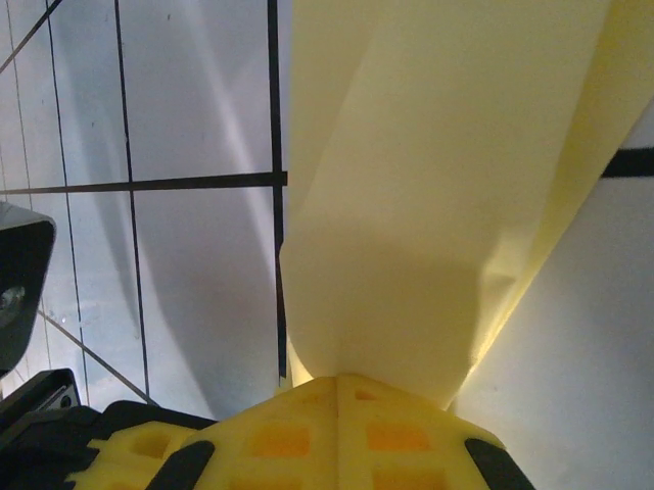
| point column 259, row 365 compared to the paper at column 439, row 184, nearer | paper at column 439, row 184 |
| point column 570, row 378 compared to point column 99, row 144, nearer | point column 570, row 378 |
| point column 506, row 401 compared to point column 276, row 51, nearer | point column 506, row 401 |
| point column 171, row 86 compared to point column 415, row 471, nearer | point column 415, row 471 |
| dist point column 415, row 471 to the paper at column 439, row 184 (inches) | 1.8 |
